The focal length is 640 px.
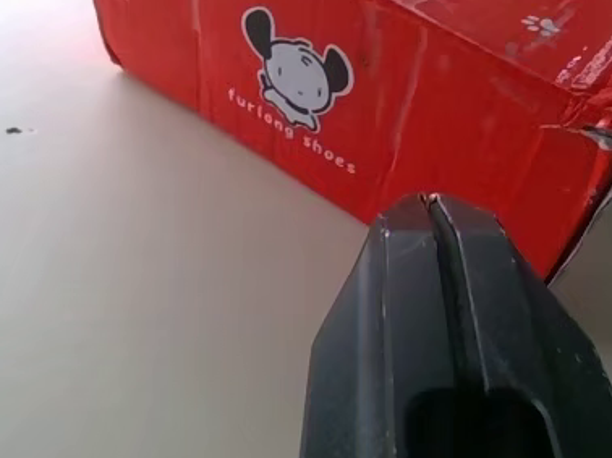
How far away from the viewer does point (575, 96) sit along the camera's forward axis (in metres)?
0.145

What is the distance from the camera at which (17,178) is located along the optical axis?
8.64 inches

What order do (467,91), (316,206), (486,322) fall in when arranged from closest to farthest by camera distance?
(486,322), (467,91), (316,206)

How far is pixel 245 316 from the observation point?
19.3 centimetres

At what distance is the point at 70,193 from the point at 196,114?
2.13 inches

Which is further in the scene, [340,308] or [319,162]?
[319,162]

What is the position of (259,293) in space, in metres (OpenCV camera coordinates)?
(-0.013, 0.019, 0.198)

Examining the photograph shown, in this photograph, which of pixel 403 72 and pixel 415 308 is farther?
pixel 403 72

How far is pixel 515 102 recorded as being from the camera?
15.4 centimetres

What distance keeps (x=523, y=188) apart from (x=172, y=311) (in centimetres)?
10.7

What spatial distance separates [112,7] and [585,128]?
0.566ft

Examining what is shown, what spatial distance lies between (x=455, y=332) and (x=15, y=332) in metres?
0.157

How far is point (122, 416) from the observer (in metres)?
0.174

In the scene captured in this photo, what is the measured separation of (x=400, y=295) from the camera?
67 millimetres

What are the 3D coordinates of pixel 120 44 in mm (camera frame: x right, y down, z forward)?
(-70, -70, 245)

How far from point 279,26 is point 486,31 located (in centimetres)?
6.4

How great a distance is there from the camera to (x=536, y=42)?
15.6 cm

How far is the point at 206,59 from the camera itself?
8.65 inches

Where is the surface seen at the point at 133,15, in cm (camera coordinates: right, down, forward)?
(-6.1, -7.6, 22.9)

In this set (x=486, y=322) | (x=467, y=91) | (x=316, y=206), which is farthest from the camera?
(x=316, y=206)

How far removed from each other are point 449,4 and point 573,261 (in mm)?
98

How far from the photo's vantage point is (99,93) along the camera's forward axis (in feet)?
0.810
